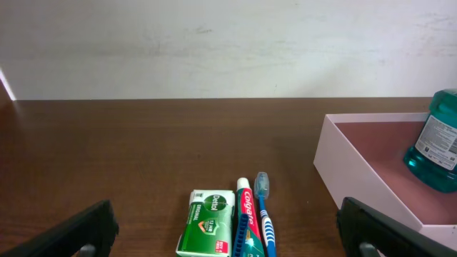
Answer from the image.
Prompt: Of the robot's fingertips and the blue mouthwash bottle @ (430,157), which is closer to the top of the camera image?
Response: The blue mouthwash bottle @ (430,157)

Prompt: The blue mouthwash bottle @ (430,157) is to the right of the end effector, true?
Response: Yes

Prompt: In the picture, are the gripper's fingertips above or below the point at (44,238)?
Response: Above

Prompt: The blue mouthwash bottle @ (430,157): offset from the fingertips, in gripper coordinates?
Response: Right 28.9 cm / down 10.9 cm / forward 20.7 cm

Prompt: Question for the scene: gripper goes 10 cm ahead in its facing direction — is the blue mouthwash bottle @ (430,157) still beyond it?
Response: Yes

